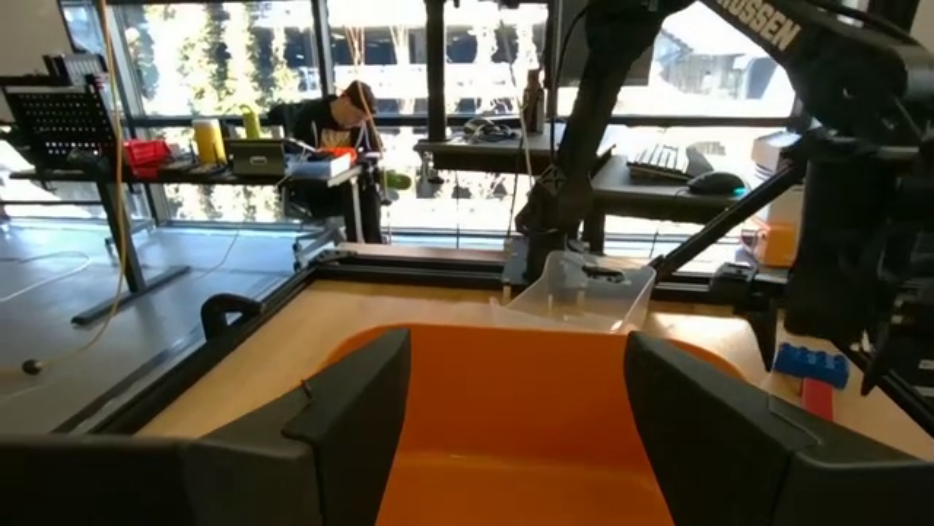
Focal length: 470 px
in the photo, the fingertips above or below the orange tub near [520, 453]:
above
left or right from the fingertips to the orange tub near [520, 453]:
right
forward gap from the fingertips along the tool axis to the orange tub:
0.215m
